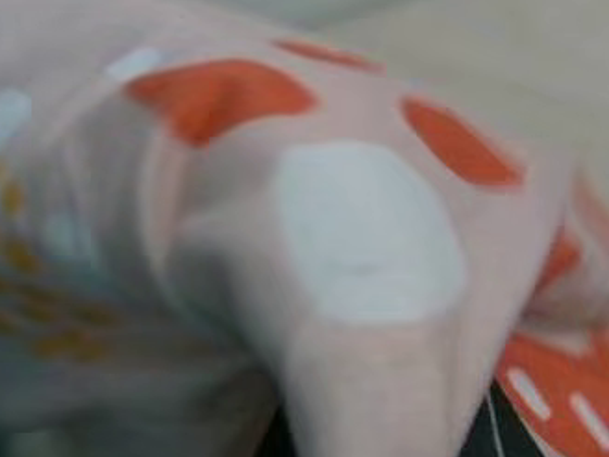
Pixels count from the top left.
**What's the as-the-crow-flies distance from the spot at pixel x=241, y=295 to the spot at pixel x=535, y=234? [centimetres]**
5.0 cm

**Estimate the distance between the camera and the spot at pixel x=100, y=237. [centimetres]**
10.9 cm

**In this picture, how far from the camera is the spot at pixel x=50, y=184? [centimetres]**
13.3 cm

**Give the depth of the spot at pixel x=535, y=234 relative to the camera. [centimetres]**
10.6 cm

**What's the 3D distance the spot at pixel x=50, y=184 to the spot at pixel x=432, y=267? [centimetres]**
8.0 cm

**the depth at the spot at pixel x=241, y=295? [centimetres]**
7.5 cm

